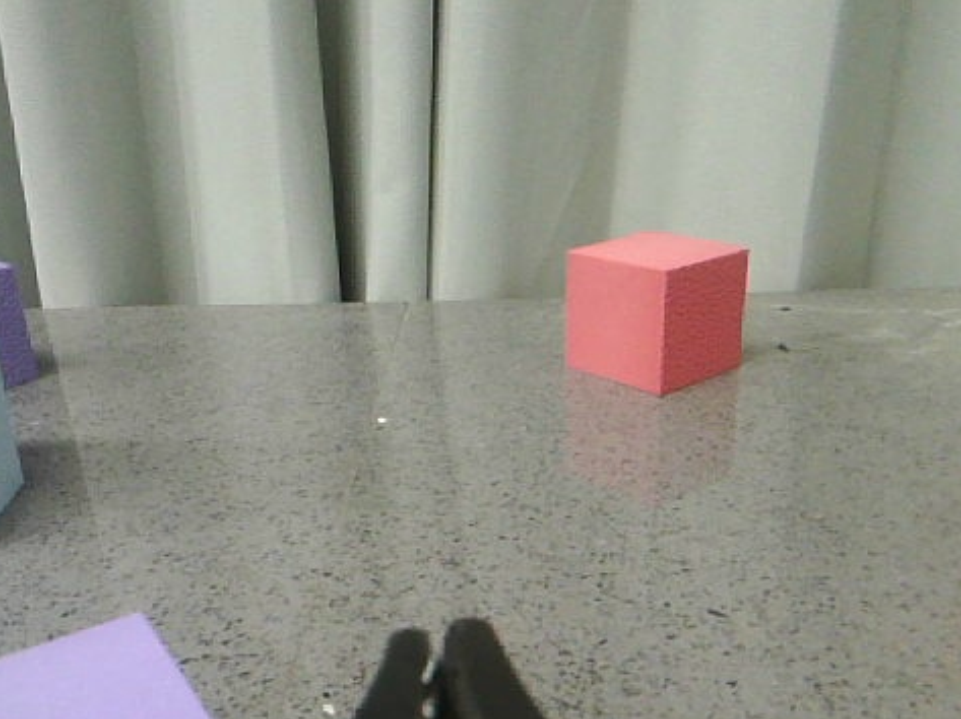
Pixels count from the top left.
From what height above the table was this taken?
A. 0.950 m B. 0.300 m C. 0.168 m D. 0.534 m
C
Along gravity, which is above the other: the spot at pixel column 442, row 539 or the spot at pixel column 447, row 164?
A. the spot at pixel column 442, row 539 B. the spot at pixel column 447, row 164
B
